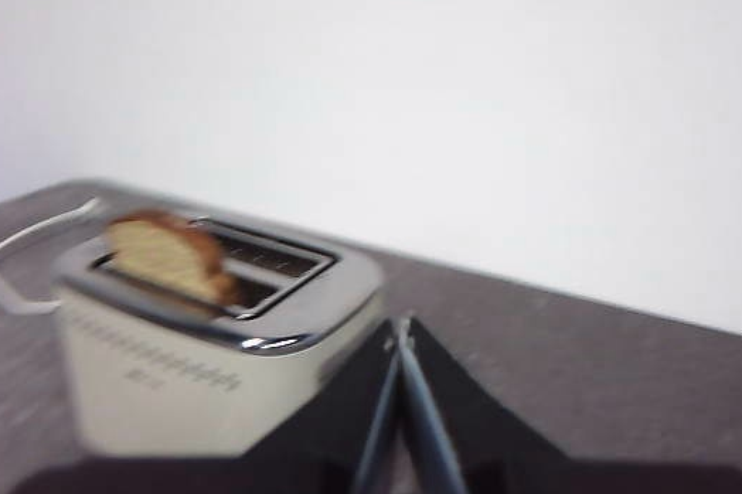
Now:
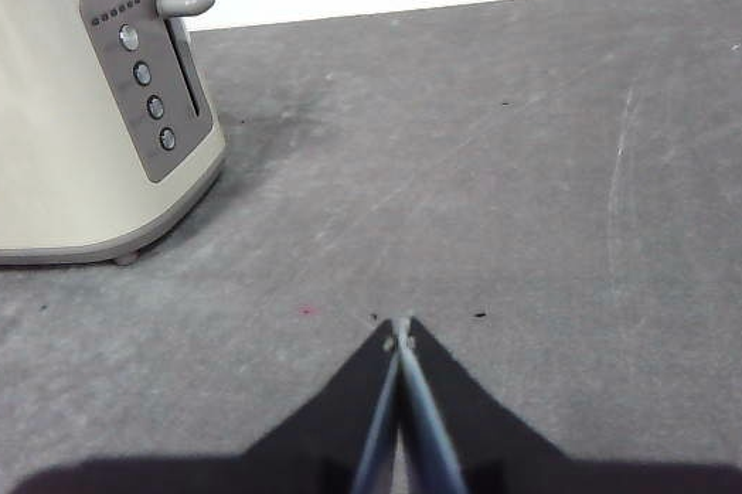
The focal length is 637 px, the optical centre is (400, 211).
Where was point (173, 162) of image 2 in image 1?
hidden
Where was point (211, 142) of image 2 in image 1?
hidden
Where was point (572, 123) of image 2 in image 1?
out of view
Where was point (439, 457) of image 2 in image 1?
on the gripper
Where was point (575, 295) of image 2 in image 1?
out of view
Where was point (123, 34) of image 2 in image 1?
hidden
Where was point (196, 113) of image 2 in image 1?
hidden
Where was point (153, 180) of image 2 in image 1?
hidden
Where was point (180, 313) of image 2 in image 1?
out of view
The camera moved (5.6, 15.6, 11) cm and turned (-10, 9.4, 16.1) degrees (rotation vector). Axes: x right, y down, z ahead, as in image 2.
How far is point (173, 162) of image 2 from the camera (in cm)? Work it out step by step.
Same point in image 1: hidden, so can't triangulate
Depth ≈ 38.8 cm
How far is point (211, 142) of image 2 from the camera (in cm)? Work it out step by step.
Same point in image 1: hidden, so can't triangulate
Depth ≈ 42.9 cm
